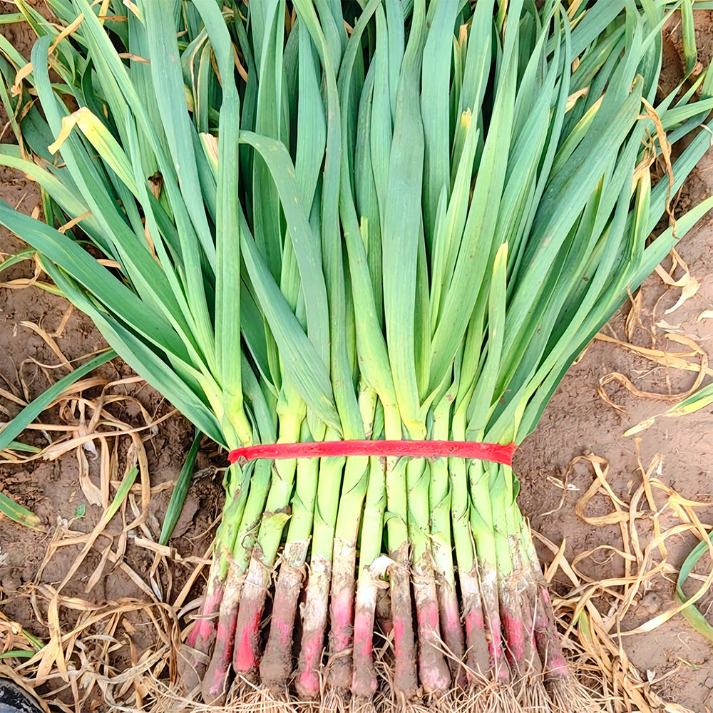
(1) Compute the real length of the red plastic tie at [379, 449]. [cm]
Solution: It comes to about 21.0 cm.
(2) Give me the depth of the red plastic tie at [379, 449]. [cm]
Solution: Approximately 75.0 cm.
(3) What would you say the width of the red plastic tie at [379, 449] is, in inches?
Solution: It's about 0.4 in across.
